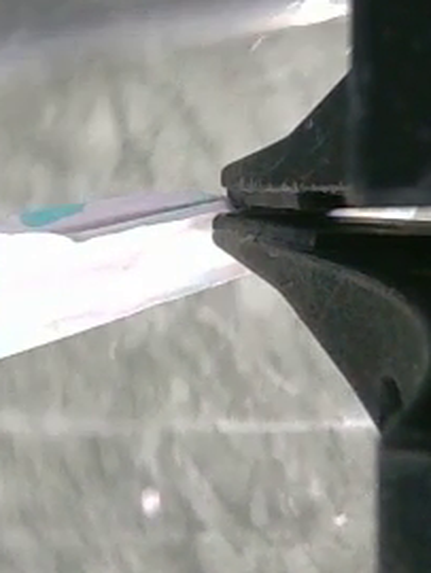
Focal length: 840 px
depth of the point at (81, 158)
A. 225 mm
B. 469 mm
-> A.
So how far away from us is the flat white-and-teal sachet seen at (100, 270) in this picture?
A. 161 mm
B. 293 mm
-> A.
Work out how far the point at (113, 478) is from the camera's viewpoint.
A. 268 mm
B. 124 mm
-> A.
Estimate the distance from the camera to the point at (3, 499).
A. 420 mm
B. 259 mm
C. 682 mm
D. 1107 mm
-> B.
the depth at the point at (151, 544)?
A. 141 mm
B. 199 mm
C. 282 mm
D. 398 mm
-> C.
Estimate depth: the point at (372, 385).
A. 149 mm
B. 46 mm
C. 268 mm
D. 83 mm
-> D.
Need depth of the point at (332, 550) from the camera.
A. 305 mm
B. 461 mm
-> A.
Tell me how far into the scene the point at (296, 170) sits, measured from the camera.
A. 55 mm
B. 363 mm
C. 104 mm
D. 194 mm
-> C.
